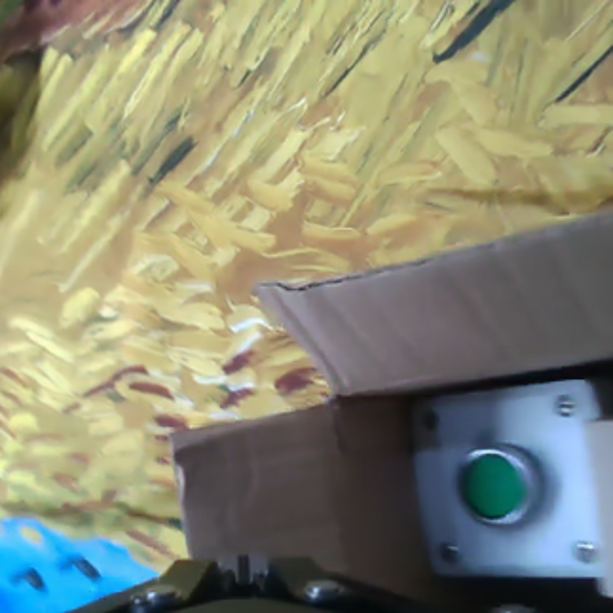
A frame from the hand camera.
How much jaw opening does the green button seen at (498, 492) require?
0.023 meters.

